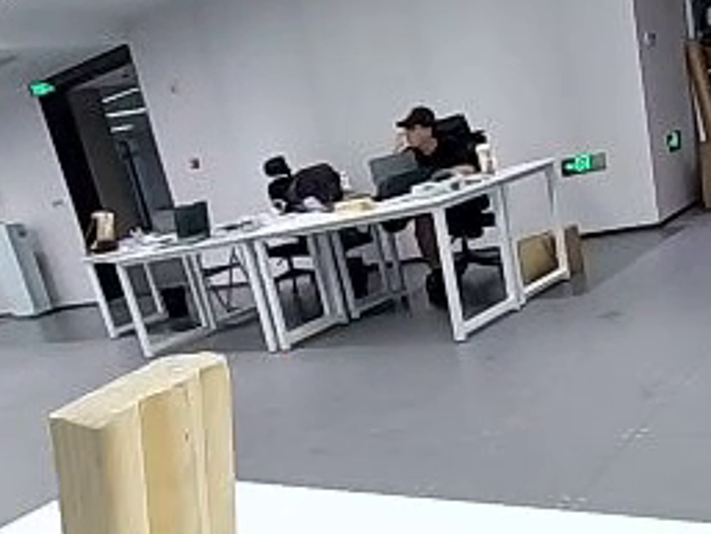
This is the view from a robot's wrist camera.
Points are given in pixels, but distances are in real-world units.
Input: The point at (668, 524) to the point at (629, 532), how far? Tell me briefly.
Output: Close to 24 mm.
Input: How far back from the lens is the point at (668, 524)? Tell me briefly.
Output: Somewhere near 511 mm.
Input: Please compare the point at (629, 532) and the point at (206, 471) and say which is nearer to the camera. Tell me briefly.
Output: That would be the point at (206, 471).
Input: Estimate depth: the point at (31, 532). Tell me briefly.
Output: It's about 766 mm away.
Input: Let me check the distance from the point at (206, 471) to the point at (31, 532). Tell me briefly.
Output: 688 mm or so.
